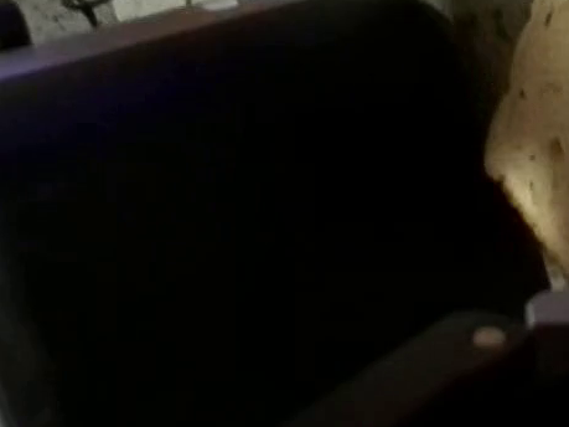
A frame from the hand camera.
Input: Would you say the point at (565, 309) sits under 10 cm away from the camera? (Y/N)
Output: N.
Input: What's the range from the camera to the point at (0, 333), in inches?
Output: ~10.3 in.
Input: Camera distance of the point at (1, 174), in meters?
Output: ~0.262 m.
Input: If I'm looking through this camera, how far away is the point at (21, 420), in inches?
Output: ~10.4 in.
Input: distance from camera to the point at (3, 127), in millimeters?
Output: ~269 mm.
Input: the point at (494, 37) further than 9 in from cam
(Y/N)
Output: Y.
